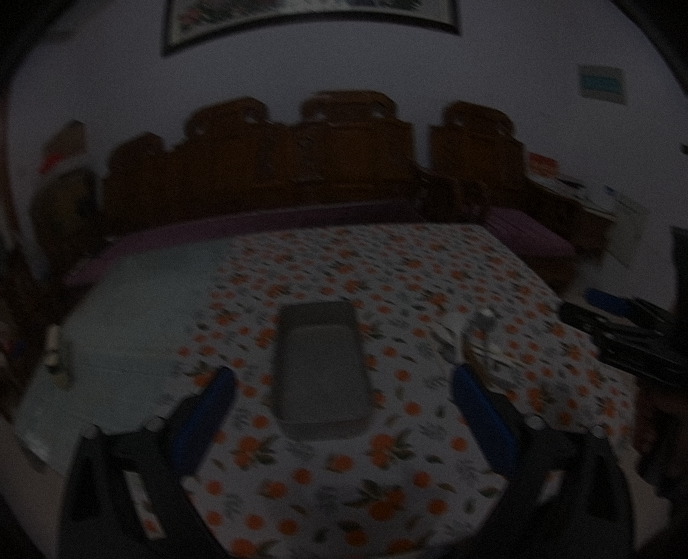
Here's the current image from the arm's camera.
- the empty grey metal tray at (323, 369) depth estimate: 0.377 m
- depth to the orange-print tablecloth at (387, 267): 0.608 m
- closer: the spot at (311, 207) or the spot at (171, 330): The spot at (171, 330)
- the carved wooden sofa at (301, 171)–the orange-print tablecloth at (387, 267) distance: 0.967 m
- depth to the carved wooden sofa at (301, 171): 1.304 m
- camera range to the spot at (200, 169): 1.243 m
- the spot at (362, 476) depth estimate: 0.248 m
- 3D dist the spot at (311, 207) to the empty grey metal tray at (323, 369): 1.096 m
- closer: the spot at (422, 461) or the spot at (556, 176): The spot at (422, 461)
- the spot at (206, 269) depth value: 0.639 m
